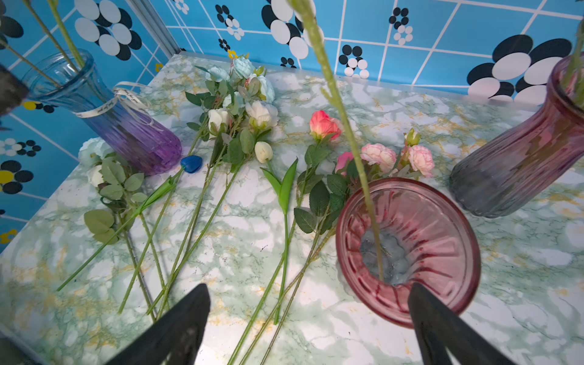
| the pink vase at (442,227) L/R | right |
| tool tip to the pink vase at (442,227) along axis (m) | 0.066 |
